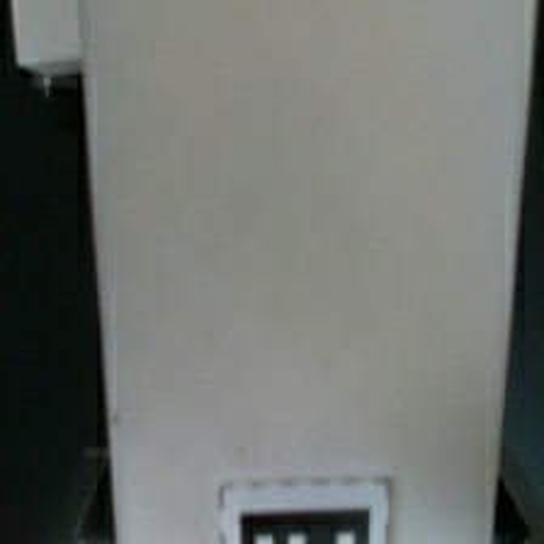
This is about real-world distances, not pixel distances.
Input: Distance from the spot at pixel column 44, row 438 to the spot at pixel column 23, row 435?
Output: 1.3 centimetres.
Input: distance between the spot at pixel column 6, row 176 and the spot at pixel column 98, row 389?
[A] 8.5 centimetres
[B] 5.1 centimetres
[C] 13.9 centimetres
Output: A
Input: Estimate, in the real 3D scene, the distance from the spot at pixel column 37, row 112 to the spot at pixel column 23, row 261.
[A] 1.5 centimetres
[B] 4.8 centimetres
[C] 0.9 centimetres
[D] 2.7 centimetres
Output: B
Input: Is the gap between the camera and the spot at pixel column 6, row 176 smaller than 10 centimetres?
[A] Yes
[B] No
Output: B
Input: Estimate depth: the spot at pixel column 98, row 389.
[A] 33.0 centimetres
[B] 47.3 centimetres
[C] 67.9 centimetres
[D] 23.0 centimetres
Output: D
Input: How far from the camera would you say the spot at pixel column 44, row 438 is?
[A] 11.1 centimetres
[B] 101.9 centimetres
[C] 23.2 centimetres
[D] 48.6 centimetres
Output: C
